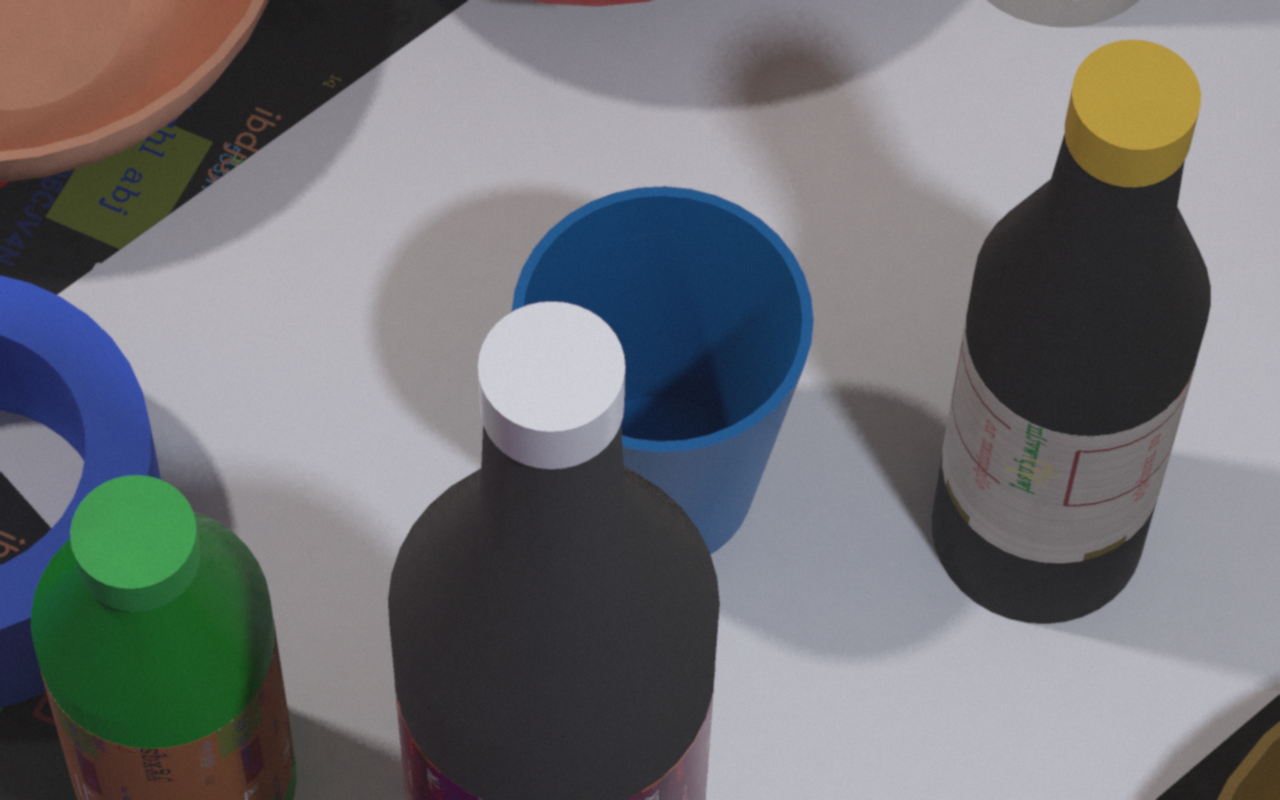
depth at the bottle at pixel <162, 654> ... 1009mm
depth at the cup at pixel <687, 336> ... 1155mm
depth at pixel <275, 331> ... 1194mm
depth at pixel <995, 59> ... 1239mm
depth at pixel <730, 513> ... 1137mm
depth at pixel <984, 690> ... 1145mm
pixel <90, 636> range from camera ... 1009mm
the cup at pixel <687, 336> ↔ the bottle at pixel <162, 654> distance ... 211mm
